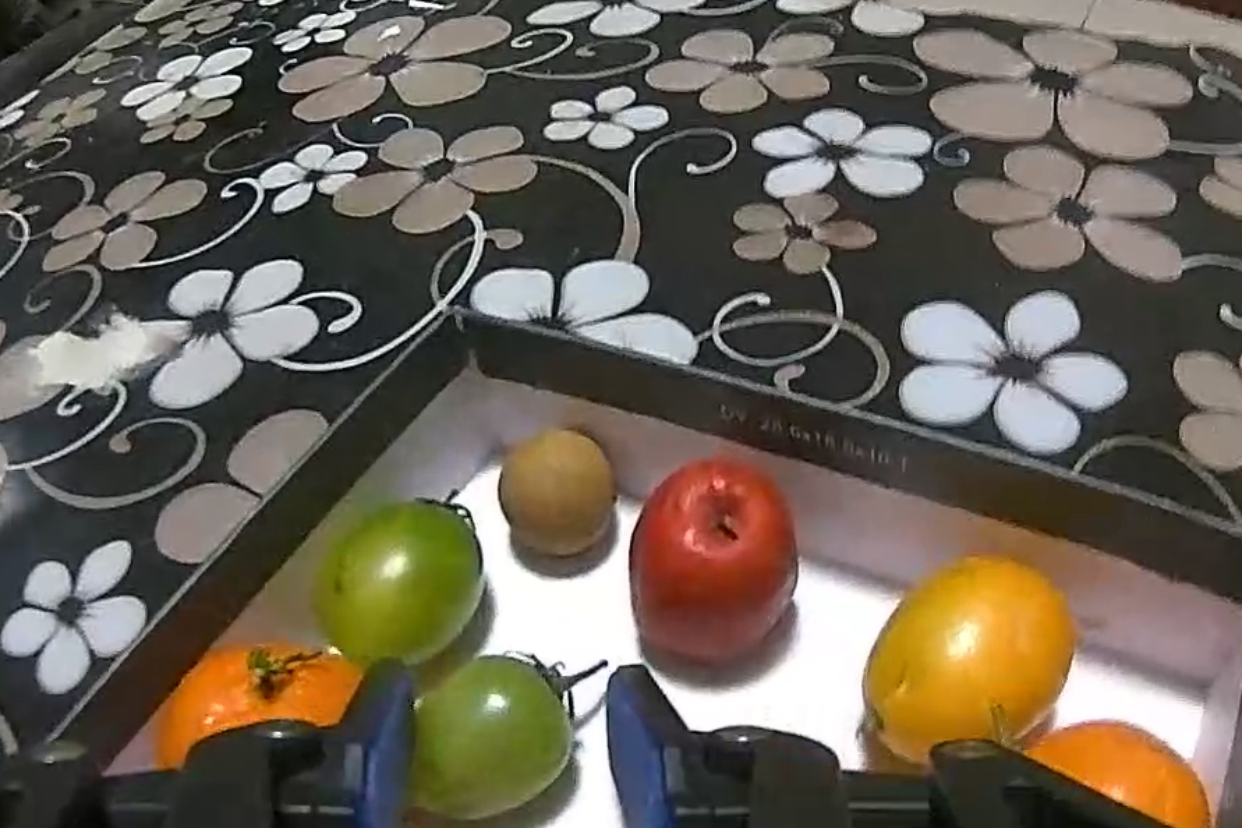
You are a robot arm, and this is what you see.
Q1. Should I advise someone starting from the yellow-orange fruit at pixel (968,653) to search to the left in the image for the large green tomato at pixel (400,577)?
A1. yes

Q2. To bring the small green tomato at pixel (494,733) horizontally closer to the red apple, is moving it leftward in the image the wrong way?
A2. yes

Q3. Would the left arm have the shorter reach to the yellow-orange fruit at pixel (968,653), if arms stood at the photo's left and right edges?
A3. no

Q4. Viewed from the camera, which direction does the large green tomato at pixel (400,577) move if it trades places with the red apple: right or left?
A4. right

